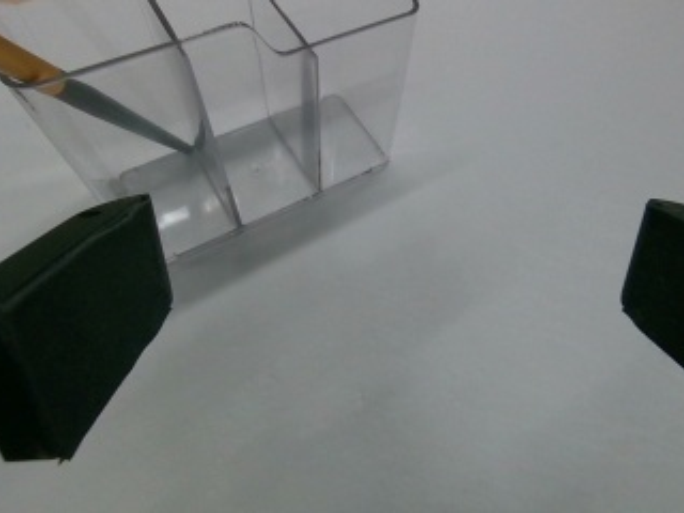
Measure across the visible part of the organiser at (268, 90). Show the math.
Physical size ≈ 13.5 cm
Opposite edges: (41, 130), (394, 130)
Size in pixels = 394 - 41 = 353 px
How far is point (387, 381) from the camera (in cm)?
18.7
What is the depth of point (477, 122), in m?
0.258
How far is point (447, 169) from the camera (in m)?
0.241
